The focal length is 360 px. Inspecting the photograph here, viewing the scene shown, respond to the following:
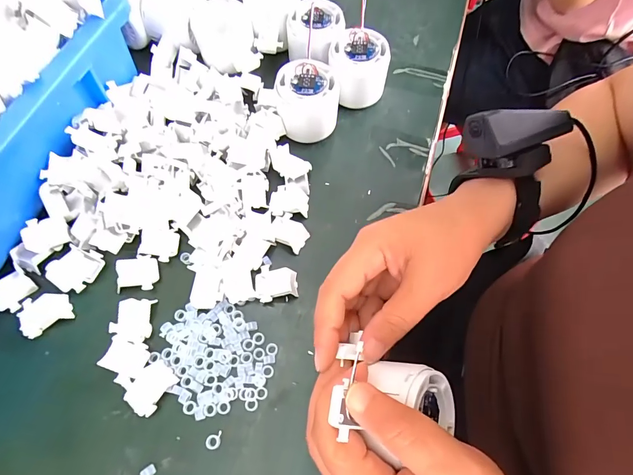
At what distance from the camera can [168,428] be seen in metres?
0.244

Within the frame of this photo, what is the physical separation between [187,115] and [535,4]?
2.099 ft

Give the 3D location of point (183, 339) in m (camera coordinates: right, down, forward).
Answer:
(-0.100, 0.077, 0.267)

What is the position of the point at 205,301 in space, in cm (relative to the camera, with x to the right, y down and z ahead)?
(-8.6, 5.0, 27.7)

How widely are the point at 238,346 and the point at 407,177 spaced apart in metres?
0.215

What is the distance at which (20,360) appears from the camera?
0.865ft

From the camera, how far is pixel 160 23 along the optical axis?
38.2 cm

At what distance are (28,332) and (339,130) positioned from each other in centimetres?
31.3

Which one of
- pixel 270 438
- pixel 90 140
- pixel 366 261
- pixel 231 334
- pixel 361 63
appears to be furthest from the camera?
pixel 361 63

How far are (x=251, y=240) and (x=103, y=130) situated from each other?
0.167 m

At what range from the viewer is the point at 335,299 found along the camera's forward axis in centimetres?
21.0

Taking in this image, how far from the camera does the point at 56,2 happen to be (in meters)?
0.285

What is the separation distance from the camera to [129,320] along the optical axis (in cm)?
27.0

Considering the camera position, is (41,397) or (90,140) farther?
(90,140)

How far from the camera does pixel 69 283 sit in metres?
0.280

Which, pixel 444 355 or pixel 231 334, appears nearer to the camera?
pixel 231 334

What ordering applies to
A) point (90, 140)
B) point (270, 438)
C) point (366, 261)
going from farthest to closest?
point (90, 140) > point (270, 438) > point (366, 261)

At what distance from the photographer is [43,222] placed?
0.960 ft

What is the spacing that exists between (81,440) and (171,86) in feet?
1.037

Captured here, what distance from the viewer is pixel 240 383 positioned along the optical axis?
254 millimetres

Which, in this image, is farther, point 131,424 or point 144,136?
point 144,136

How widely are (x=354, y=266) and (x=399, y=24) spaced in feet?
1.176

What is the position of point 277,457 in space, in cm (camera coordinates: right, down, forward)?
(-2.6, 15.1, 23.7)
